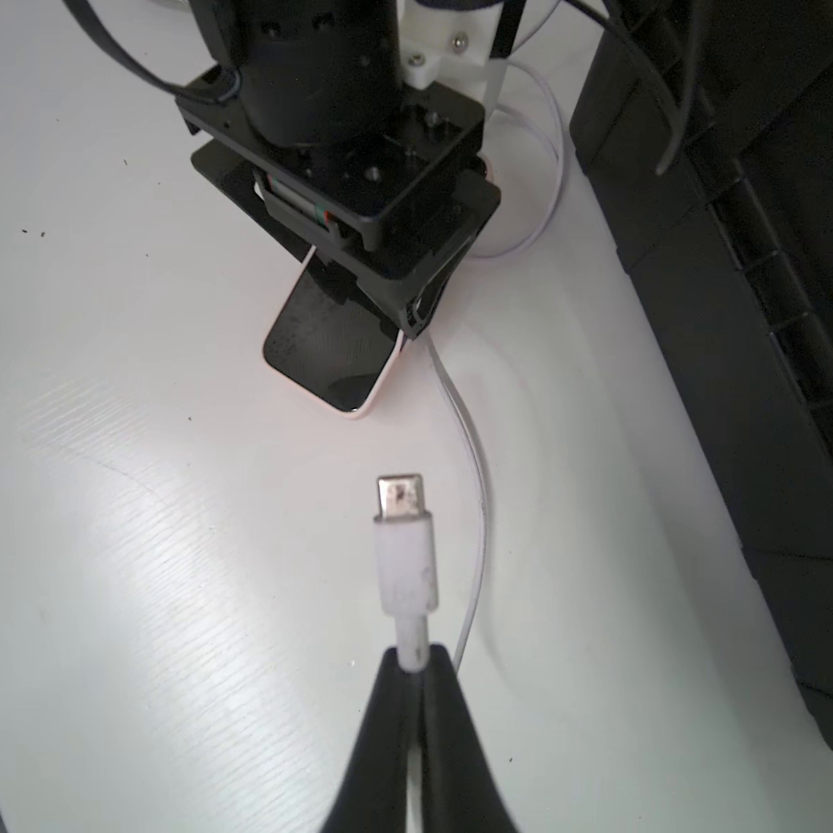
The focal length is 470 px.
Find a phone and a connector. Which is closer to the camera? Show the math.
Phone: pixel (330, 345), depth ≈ 27.1 cm
Connector: pixel (405, 525), depth ≈ 7.8 cm
Compare the depths: 7.8 < 27.1
Closer to the camera: connector
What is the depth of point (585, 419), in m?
0.293
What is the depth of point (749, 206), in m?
0.195
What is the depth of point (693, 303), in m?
0.250
